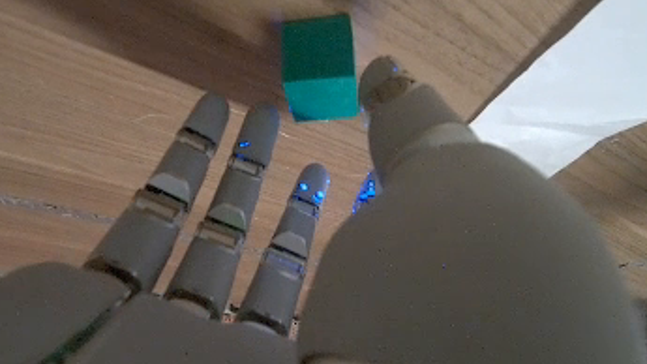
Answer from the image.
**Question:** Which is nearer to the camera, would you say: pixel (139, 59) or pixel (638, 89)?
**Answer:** pixel (139, 59)

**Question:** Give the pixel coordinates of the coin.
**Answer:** This photo doesn't show any coin.

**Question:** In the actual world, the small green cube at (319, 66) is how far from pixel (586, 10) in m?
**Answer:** 0.098 m

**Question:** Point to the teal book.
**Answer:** There isn't a teal book in this view.

